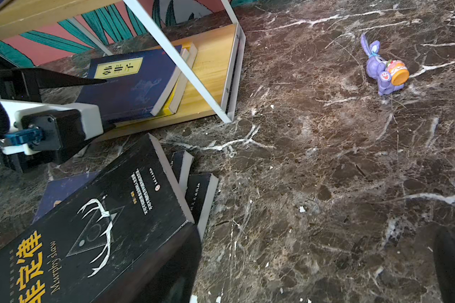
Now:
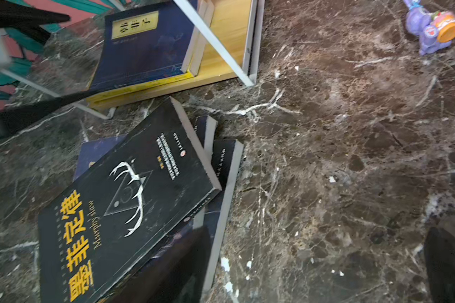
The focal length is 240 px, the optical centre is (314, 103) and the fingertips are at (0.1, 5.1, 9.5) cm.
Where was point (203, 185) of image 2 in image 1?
[176, 219]
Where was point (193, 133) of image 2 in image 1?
[169, 168]
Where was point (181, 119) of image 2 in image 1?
[159, 154]
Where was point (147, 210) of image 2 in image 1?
[115, 248]
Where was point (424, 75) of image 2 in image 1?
[382, 113]
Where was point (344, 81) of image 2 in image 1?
[314, 118]
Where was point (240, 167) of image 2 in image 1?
[214, 201]
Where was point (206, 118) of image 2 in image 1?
[183, 153]
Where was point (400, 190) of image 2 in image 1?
[363, 216]
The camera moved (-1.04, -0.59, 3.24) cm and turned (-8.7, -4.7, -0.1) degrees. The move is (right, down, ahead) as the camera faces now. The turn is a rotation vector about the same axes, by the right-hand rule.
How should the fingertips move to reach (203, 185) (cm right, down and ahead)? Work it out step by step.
Same point in image 1: (176, 219)
Lens distortion: small, but non-square pixels can throw off triangulation
Depth by eye ≈ 25.3 cm
Right of the camera ≈ -11.7 cm
Down from the camera ≈ 8.0 cm
From the fingertips = (right, down, depth) - fingertips = (-11.7, 8.0, 25.3) - (0.1, 5.1, 9.5) = (-11.8, 2.9, 15.8) cm
If I closed now, would that point be between the fingertips? no
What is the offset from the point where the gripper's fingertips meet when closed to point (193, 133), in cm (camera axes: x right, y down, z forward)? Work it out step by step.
Same point in image 1: (169, 168)
Lens distortion: small
Corrected for the turn = (169, 168) rotated by (8.7, 4.7, 0.1) degrees = (198, 128)
Disparity in x = 198 - 193 = 5 px, too small to triangulate
Depth by eye ≈ 28.9 cm
Right of the camera ≈ -14.6 cm
Down from the camera ≈ 3.3 cm
From the fingertips = (right, down, depth) - fingertips = (-14.6, 3.3, 28.9) - (0.1, 5.1, 9.5) = (-14.7, -1.8, 19.4) cm
If I closed now, would that point be between the fingertips? no
